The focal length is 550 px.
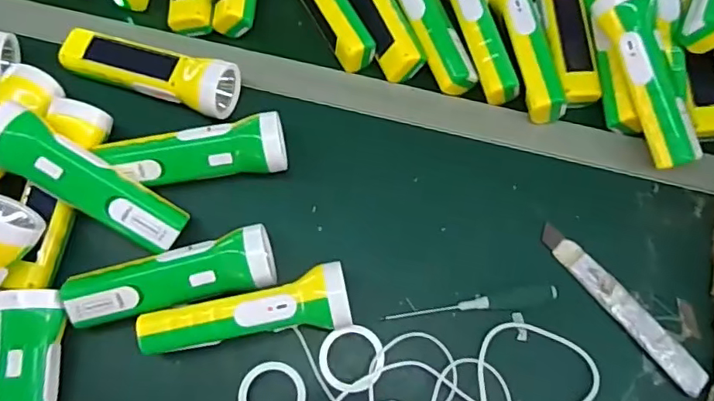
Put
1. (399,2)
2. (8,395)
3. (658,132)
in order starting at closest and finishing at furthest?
1. (8,395)
2. (658,132)
3. (399,2)

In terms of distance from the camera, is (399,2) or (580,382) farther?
(399,2)

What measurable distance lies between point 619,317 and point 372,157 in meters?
0.259

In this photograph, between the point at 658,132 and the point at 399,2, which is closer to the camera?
the point at 658,132

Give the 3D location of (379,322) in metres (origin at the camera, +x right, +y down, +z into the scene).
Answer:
(0.020, 0.104, 0.469)

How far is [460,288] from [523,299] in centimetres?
5.4

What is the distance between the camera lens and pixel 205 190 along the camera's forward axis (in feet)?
1.656

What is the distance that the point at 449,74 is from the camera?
52.8 cm

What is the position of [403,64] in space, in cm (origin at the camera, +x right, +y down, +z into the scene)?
(4.5, -13.1, 52.9)

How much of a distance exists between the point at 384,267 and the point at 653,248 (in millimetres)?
245

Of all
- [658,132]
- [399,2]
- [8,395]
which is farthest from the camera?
[399,2]

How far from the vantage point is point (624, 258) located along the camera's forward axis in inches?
19.54

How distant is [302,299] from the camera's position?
43.4cm

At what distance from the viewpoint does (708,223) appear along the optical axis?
1.652 ft

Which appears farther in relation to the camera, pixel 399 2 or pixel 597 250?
pixel 399 2

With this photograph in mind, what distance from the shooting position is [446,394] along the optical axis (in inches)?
17.84

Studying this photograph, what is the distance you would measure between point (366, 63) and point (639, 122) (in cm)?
26.4

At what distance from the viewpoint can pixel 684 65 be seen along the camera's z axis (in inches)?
20.33

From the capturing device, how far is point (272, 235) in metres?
0.498

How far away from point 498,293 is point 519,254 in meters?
0.042

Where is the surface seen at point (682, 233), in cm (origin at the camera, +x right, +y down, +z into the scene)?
(29.6, 3.0, 49.7)

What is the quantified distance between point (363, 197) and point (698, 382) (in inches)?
12.67

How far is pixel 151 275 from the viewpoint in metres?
0.443
